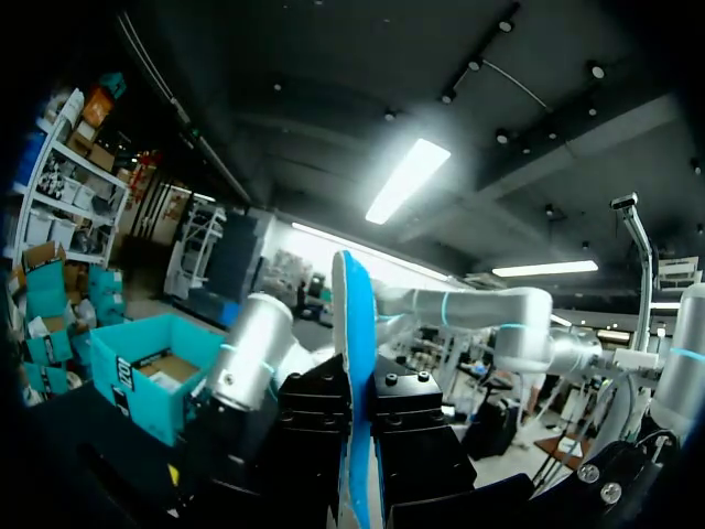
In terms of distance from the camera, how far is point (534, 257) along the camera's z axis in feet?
10.76

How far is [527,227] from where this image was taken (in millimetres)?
2619

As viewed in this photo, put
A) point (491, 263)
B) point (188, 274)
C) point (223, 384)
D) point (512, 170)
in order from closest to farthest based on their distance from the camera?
1. point (223, 384)
2. point (512, 170)
3. point (188, 274)
4. point (491, 263)

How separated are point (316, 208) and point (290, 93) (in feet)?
9.10

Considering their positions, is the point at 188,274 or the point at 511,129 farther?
the point at 188,274

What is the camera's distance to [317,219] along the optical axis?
15.157 ft

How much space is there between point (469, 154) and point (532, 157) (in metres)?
0.77

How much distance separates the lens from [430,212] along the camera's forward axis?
3.27 meters

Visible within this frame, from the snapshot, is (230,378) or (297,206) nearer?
(230,378)

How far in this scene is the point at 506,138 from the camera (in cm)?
157.5

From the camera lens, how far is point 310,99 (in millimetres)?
2032

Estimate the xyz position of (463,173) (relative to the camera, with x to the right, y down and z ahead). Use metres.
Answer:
(1.238, -1.156, 2.395)

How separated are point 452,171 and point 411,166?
938 mm

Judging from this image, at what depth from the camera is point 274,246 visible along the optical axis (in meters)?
4.75

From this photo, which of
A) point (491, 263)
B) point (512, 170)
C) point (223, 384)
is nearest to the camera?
point (223, 384)

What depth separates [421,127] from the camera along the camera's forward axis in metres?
2.00

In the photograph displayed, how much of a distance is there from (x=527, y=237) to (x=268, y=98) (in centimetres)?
409.2

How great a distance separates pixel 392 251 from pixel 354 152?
7.860ft

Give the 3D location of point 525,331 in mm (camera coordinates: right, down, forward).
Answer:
(341, 122, 375)

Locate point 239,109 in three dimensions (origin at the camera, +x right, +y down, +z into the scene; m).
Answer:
(-1.651, -2.237, 2.337)

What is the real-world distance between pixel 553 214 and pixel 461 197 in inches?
58.41

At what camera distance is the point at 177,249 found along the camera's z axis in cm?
314.0

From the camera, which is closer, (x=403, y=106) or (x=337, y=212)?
(x=403, y=106)
